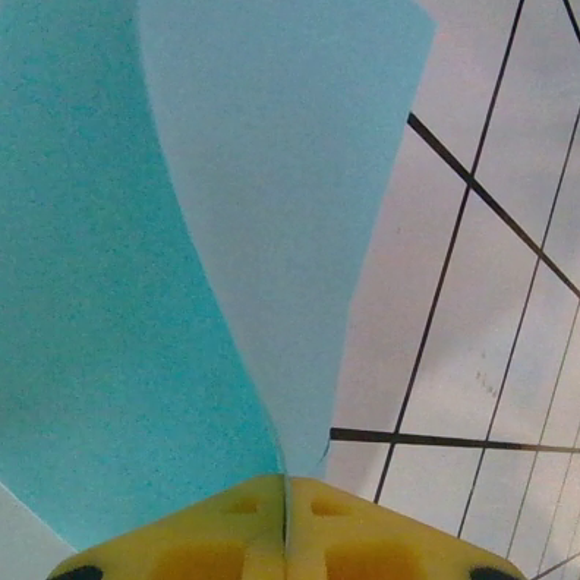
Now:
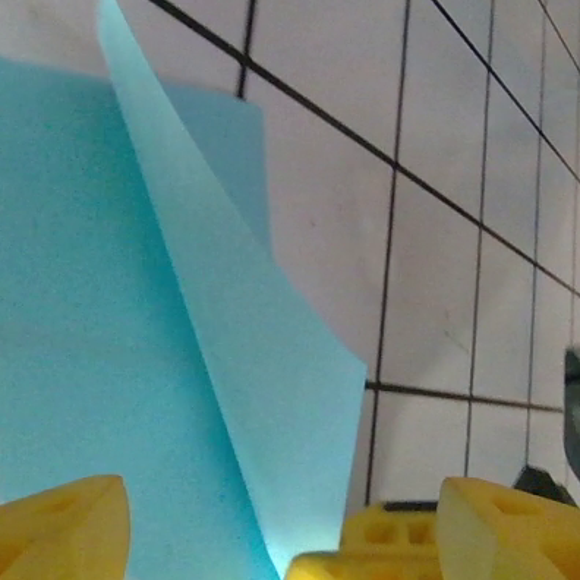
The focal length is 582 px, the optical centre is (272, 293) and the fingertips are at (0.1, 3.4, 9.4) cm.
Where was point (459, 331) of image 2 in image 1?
[491, 373]
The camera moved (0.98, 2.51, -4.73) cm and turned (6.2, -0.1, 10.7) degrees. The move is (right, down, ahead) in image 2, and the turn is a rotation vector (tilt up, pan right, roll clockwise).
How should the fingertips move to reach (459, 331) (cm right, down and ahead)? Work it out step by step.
Match in image 1: (491, 373)
Lens distortion: small
With the camera's turn undone = (491, 373) rotated by (-6.2, 0.1, -10.7) degrees = (513, 395)
Disparity in y = 395 − 331 = 64 px
Pixels from centre = 395 − 293 = 102 px
Depth = (focal length × move down − pixels from centre × move ahead) / disparity = (582 × 2.51 − 102 × (-4.73)) / 64 = (1460.82 − (-482.46)) / 64 = 1943.28 / 64 = 30.4 cm
Right of the camera = (x − centre x) × depth / focal length = (459 − 272) × 30.4 / 582 = 9.8 cm
Down from the camera = (y − centre y) × depth / focal length = (331 − 293) × 30.4 / 582 = 2.0 cm
Offset = (right, down, depth) − fingertips = (9.8, 2.0, 30.4) − (0.1, 3.4, 9.4) = (9.7, -1.4, 21.0) cm
Is that point where the fingertips would close? no
